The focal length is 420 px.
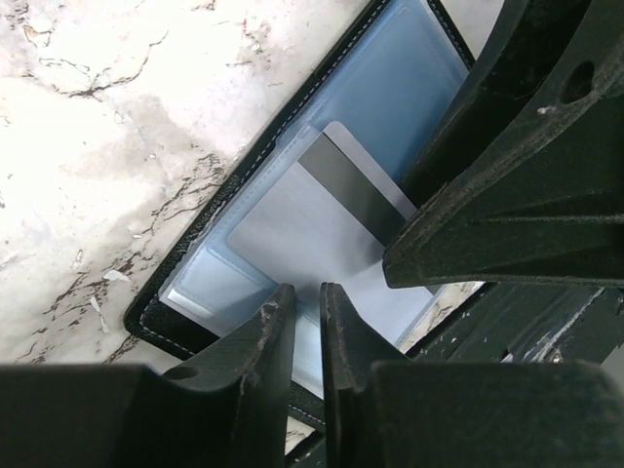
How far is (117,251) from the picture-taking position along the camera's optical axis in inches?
4.97

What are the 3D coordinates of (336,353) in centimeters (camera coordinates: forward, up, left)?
(8.4, -2.4, -0.5)

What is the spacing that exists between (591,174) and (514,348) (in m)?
0.154

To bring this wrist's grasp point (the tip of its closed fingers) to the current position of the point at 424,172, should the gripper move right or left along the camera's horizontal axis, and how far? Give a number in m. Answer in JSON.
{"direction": "right", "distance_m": 0.041}

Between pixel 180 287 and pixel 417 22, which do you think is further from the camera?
pixel 417 22

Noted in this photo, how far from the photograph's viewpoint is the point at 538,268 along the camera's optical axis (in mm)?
127

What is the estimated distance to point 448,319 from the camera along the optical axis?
8.07 inches

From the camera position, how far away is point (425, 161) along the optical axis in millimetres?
147

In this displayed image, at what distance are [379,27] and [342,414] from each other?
146 mm

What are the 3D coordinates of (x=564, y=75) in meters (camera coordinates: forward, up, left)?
(0.094, 0.036, -0.058)

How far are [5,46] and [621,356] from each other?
1.255 ft

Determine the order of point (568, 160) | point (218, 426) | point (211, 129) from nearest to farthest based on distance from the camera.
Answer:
point (218, 426), point (568, 160), point (211, 129)

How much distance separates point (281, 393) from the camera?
0.100 meters

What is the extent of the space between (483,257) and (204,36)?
0.109 meters

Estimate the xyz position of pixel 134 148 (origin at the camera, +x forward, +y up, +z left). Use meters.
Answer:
(0.124, 0.025, 0.051)

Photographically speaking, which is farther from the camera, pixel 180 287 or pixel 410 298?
pixel 410 298

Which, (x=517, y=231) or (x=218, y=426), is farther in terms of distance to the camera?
(x=517, y=231)

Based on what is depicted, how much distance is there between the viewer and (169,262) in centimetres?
13.4

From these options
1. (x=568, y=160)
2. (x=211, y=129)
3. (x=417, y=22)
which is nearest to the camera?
(x=568, y=160)

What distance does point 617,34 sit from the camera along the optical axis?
0.263 ft

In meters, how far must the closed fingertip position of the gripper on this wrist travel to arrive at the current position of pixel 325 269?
0.010

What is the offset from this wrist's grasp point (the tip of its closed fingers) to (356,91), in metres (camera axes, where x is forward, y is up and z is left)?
(0.003, 0.072, -0.017)

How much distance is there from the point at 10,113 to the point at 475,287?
0.193 metres

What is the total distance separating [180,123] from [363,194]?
6.6 cm

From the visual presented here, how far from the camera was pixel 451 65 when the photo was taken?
17.0 centimetres

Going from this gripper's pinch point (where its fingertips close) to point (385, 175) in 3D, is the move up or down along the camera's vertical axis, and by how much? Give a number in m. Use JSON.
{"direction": "up", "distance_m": 0.042}

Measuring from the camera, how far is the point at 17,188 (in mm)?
112
